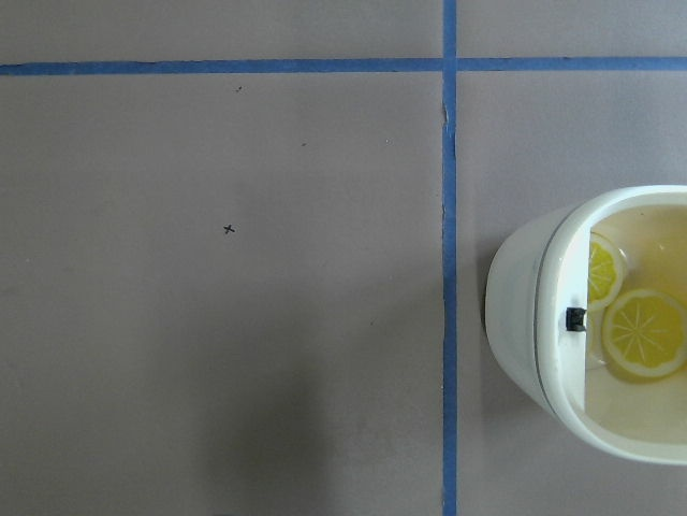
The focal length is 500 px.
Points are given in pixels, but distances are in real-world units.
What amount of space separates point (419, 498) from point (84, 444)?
256 mm

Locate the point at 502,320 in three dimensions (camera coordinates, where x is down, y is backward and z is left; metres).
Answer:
(0.041, -0.316, -0.101)

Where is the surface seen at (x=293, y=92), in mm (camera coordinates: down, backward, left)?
(-124, -378, 39)

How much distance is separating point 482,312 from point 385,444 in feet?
0.402

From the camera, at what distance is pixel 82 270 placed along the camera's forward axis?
0.378 metres

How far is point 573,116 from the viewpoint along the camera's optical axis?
0.374 meters

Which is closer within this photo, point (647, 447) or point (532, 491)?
point (647, 447)

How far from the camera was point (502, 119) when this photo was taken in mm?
374

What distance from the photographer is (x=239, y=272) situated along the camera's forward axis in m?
0.376

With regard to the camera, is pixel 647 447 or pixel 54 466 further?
pixel 54 466

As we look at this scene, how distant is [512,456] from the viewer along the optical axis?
1.212 ft

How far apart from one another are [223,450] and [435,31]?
13.97 inches

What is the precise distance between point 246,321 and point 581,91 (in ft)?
1.006

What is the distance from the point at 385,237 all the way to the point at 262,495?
0.704 ft

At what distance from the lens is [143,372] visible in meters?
0.376

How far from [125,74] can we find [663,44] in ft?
1.348

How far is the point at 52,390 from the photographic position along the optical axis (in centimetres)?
37.7

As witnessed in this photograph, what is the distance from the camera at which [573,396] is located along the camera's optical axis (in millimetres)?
239

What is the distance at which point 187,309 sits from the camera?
37.7 centimetres

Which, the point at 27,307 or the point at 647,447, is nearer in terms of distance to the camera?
the point at 647,447

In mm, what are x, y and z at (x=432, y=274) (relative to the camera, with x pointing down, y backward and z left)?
(14, -373, -66)
